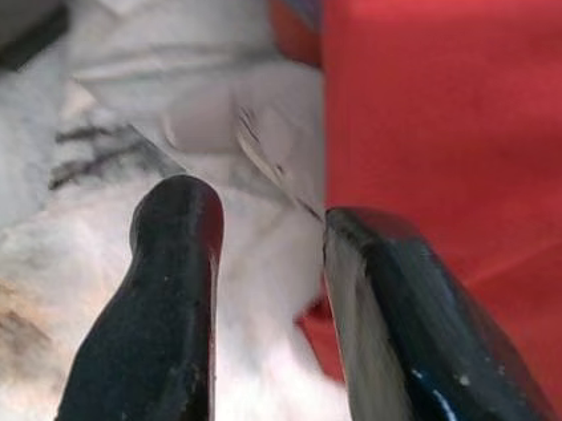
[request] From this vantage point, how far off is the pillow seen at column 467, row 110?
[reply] Approximately 32.0cm
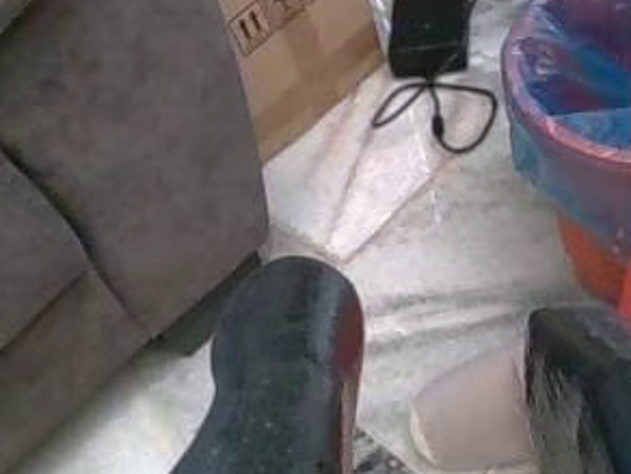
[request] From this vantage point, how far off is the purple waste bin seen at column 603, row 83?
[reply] Approximately 76.1cm
